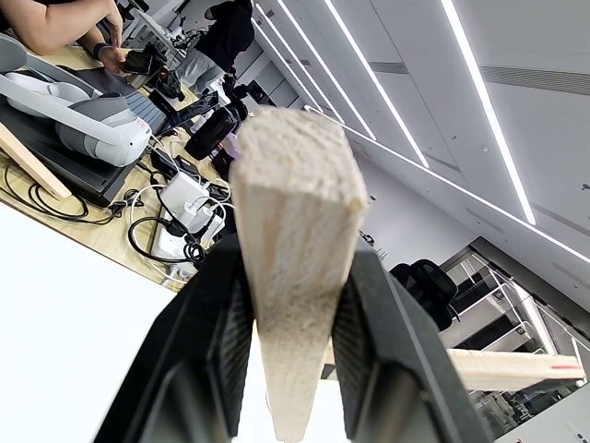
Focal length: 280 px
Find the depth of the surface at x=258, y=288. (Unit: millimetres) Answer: The surface at x=258, y=288 sits about 68 mm away.
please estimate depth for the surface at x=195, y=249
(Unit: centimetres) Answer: About 52.0 cm.
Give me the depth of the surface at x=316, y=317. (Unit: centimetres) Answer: 7.3 cm from the camera.
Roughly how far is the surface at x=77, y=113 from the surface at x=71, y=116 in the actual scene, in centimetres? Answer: roughly 1.0 cm
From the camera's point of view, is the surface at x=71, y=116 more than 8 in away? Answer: Yes.
